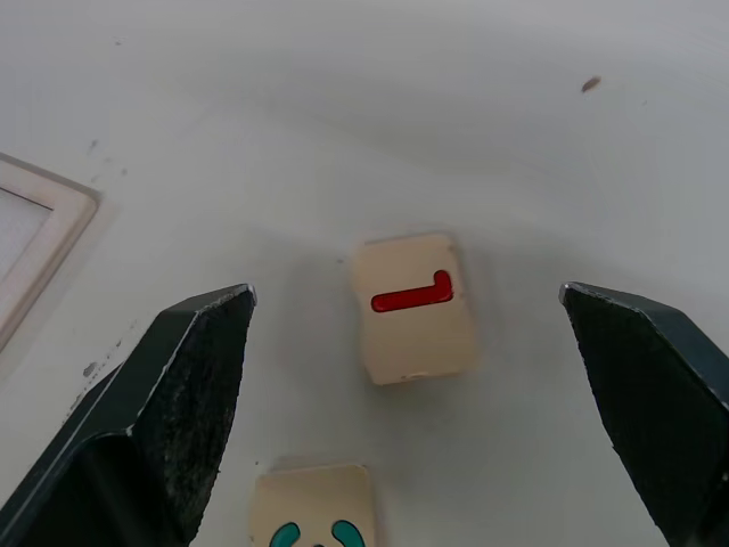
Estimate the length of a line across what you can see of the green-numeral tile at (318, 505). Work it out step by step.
True size ≈ 2.9 cm
Edge pixels: (251, 505), (376, 505)
Size in the image = 376 - 251 = 125 px
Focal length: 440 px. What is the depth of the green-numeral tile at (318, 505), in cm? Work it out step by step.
Depth = focal length × true size / size in the image = 440 × 2.9 / 125 = 10.2 cm
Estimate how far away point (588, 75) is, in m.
0.14
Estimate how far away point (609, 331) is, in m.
0.08
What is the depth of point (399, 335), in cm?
11.2
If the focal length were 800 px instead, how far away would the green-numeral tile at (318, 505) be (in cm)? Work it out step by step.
Depth = focal length × true size / size in the image = 800 × 2.9 / 125 = 18.6 cm
